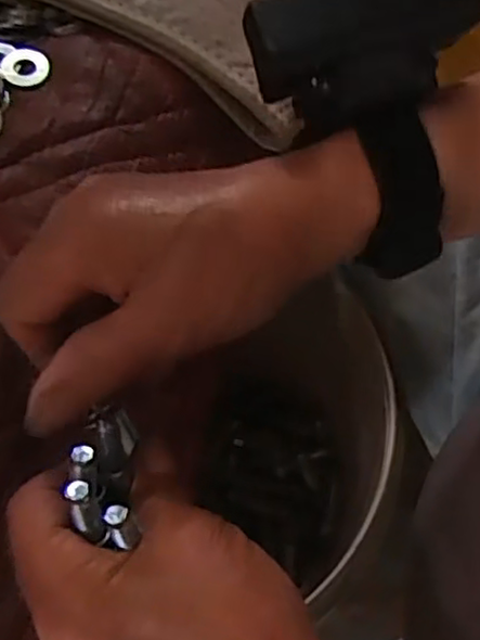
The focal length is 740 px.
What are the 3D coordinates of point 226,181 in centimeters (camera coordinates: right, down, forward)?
(-0.4, -4.6, 24.8)

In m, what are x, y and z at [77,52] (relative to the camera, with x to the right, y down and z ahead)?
(-0.077, -0.127, 0.359)

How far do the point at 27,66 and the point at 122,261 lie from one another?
0.552 feet

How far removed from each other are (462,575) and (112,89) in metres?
0.263

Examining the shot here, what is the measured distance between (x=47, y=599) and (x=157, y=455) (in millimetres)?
66

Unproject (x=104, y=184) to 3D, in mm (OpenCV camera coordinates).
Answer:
(-46, -45, 251)

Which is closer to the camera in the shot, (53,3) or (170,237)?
(170,237)

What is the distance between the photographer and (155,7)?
0.367 metres

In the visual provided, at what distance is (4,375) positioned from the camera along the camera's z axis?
0.292m

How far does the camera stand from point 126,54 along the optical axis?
0.359 m

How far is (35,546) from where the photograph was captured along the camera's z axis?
22.4 centimetres

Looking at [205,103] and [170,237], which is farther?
[205,103]

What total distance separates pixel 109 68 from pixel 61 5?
0.043 metres

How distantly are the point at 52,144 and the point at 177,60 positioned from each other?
0.076 meters

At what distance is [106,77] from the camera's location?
0.353 m

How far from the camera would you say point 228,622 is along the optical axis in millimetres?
201

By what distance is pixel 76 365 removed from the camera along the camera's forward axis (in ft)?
0.783

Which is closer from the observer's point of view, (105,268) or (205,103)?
(105,268)

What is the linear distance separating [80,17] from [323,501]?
1.287ft

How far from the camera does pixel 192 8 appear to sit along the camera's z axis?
0.372 metres

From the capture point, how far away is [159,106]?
0.357 m
